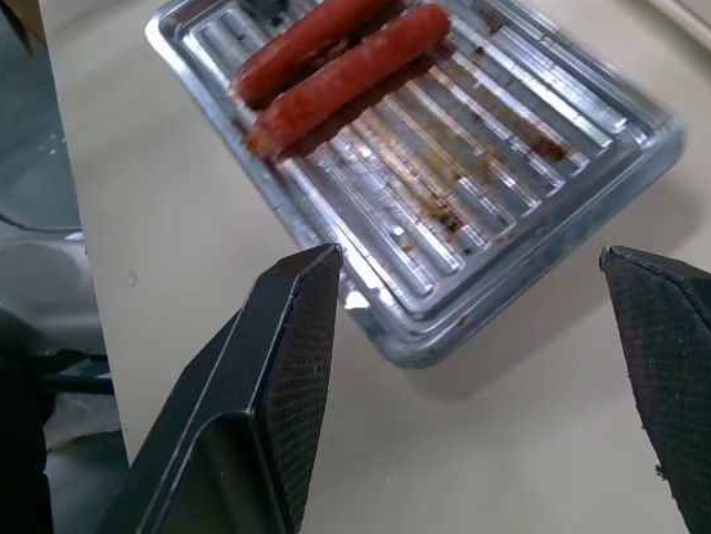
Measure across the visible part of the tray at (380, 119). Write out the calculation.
True span: about 16.7 cm
Endpoints: (271, 208), (521, 6)
Span in the image = sqrt((521 - 271)^2 + (208 - 6)^2) = 321 px
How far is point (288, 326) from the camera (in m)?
0.068
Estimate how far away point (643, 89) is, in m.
0.241
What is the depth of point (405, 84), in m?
0.259
